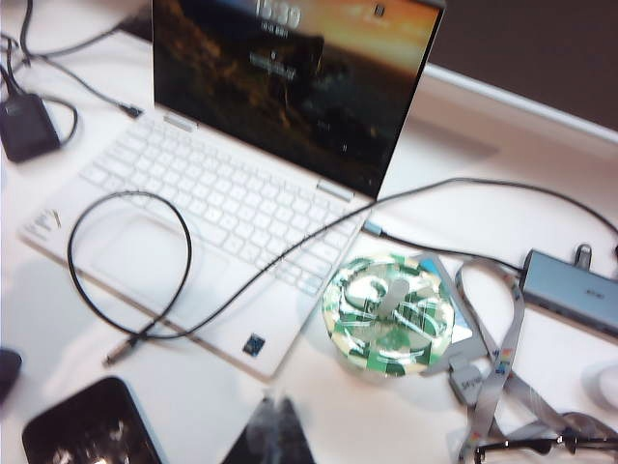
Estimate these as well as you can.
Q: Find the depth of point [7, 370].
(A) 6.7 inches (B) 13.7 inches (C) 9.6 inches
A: (B)
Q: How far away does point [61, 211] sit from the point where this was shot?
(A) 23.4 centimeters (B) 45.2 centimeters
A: (B)
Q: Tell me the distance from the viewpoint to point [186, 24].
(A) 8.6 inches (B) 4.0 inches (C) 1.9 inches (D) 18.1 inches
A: (D)
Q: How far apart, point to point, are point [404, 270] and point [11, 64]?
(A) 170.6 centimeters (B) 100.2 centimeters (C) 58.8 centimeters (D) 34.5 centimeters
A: (C)
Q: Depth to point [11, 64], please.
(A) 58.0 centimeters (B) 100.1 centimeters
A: (A)
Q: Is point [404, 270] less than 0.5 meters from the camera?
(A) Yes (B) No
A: (A)
